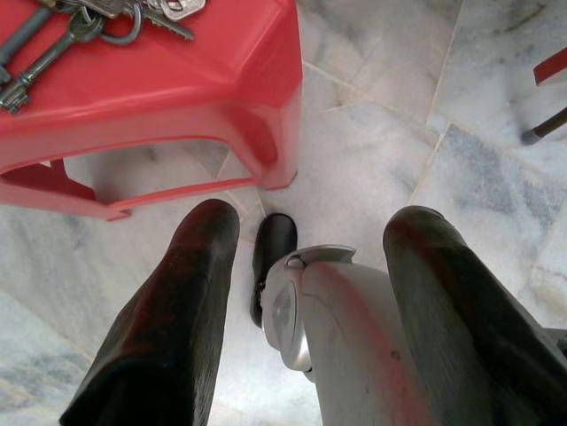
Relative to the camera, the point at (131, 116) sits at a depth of 0.187 m.
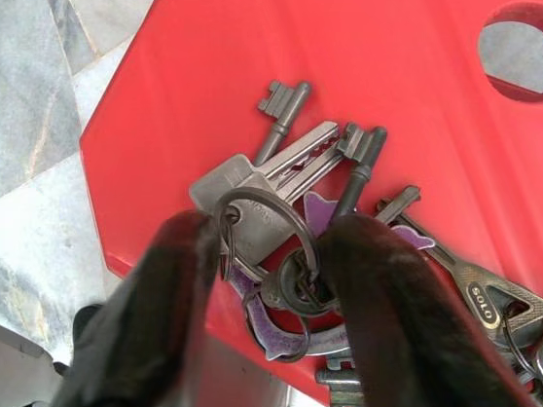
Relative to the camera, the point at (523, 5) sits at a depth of 0.120 m.
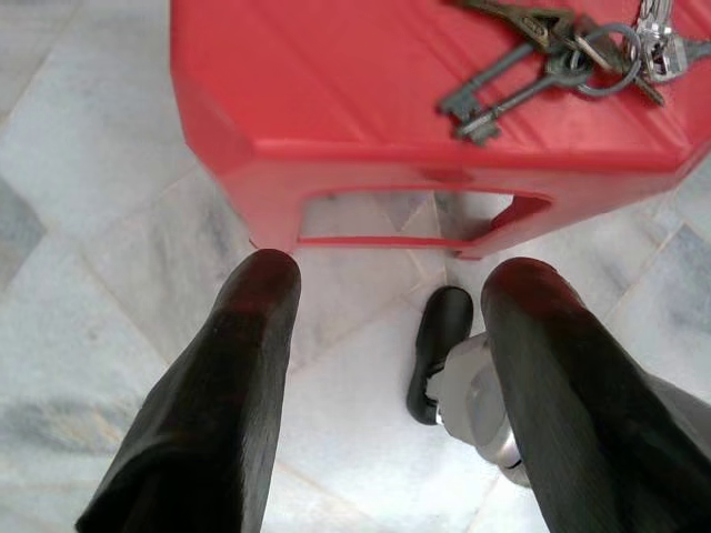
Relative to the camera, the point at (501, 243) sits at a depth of 0.505 m.
